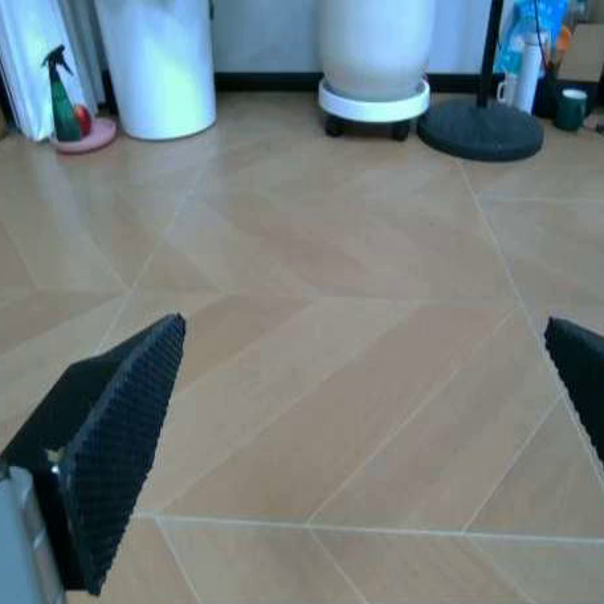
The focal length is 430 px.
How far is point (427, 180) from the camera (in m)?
1.28
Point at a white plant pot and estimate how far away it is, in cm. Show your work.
Pixel: (374, 40)
Edge pixels: (319, 50), (429, 50)
Size in the image = 429 - 319 = 110 px
True size ≈ 36.3 cm
Depth = focal length × true size / size in the image = 430 × 36.3 / 110 = 141.9 cm
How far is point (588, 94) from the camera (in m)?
1.58
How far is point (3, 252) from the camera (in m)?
1.03
